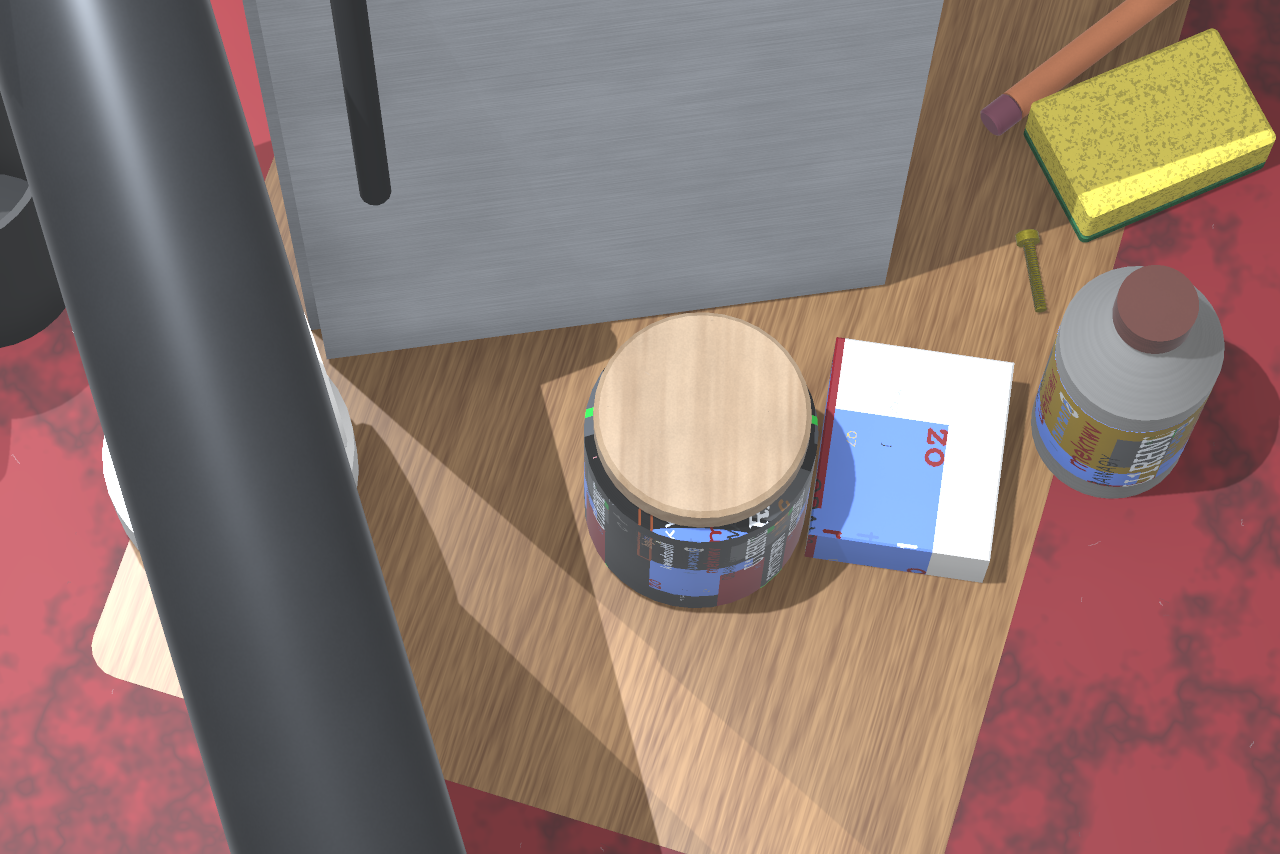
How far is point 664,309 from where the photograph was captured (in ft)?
4.739

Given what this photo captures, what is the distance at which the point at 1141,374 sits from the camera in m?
1.329

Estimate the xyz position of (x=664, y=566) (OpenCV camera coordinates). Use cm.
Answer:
(0.9, 5.3, 136.0)

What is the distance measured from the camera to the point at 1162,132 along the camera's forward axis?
1.449m

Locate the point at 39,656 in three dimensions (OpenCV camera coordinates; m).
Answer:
(-0.234, 0.089, 1.402)

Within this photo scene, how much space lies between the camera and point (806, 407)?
132.2 centimetres

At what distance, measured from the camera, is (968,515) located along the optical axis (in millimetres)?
1393

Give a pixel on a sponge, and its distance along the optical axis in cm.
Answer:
[1148, 135], 144.9 cm

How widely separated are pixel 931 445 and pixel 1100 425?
7.6 cm

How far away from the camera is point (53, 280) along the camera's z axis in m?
1.421

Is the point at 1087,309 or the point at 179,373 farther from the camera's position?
the point at 1087,309

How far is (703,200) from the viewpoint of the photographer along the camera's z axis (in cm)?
134.4

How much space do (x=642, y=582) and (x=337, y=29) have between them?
0.364 meters

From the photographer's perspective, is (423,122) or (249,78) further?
(249,78)

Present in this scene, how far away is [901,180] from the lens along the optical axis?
135.4cm

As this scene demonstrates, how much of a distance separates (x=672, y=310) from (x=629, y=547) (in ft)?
0.418

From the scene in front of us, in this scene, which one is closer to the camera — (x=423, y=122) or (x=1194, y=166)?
(x=423, y=122)

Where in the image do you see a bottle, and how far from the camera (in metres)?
[1126,380], 1.332 metres

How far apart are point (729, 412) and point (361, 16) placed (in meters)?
0.292
